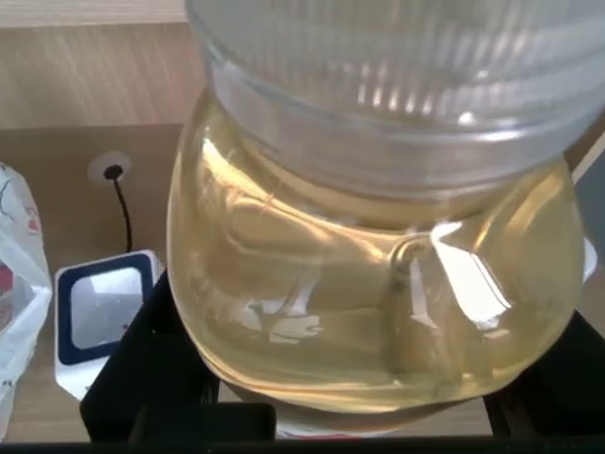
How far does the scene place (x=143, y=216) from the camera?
1.599ft

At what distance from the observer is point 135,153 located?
0.550 metres

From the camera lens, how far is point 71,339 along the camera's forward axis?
33.2 centimetres

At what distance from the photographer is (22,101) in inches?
21.92

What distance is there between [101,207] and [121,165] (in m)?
0.070

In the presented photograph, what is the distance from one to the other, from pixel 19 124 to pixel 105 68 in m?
0.185

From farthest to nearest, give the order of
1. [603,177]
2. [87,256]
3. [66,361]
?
1. [603,177]
2. [87,256]
3. [66,361]

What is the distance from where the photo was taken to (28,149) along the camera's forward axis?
56.1cm

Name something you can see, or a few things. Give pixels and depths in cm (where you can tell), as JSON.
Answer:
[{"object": "bottle", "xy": [377, 290]}, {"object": "scanner", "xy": [100, 314], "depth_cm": 34.6}]

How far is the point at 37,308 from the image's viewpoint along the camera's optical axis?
301 mm

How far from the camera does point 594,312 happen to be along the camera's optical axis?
1.352 ft

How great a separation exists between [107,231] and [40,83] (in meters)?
0.236

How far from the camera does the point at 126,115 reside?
575mm

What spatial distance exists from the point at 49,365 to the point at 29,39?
38.4 cm

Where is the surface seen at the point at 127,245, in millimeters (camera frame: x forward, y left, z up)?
(460, 198, -21)

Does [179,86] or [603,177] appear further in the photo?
[603,177]

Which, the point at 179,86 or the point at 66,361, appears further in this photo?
the point at 179,86

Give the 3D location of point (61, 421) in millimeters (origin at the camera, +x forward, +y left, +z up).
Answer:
(354, 213, -172)
